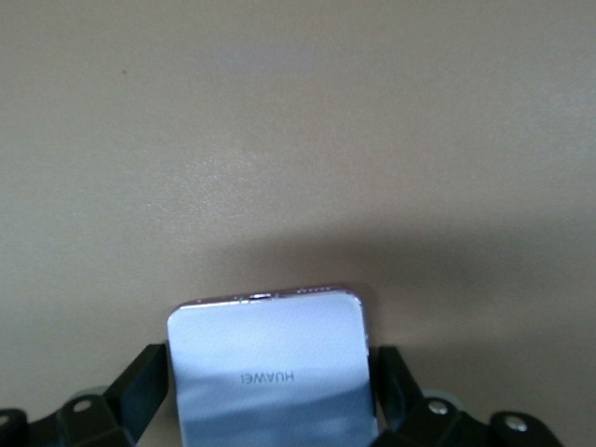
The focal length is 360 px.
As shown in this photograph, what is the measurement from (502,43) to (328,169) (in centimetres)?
8.6

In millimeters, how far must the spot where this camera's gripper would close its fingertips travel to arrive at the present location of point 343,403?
42

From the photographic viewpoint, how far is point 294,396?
133 mm

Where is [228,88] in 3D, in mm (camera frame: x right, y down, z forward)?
(-30, -57, 151)

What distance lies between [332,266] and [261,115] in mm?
70

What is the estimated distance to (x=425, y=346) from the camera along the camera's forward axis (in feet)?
0.484

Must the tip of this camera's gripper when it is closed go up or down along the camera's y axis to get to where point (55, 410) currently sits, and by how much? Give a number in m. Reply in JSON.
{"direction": "down", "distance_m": 0.022}

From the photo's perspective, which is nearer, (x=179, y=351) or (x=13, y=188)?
(x=179, y=351)

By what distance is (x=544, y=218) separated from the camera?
0.144 m

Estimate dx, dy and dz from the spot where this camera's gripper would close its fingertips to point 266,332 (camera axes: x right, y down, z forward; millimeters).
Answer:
(-2, -19, -29)

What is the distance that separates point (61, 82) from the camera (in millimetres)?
156

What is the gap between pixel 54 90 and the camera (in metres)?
0.156

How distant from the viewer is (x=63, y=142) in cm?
15.6

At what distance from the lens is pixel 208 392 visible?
13.5cm

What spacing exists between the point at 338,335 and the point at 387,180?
0.065 meters

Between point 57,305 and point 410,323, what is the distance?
15.2cm

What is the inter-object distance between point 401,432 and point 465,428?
0.075ft

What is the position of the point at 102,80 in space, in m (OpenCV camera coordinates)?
(-0.086, -0.063, 0.155)

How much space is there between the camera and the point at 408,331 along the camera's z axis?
0.148m

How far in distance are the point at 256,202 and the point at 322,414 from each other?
0.086 meters

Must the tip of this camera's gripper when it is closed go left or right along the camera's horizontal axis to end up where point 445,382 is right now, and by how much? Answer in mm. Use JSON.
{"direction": "right", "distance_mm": 70}

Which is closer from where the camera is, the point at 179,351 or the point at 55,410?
the point at 179,351

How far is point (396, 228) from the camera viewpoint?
14.8cm

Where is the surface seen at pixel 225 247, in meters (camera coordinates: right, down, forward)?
(-0.031, 0.009, 0.152)
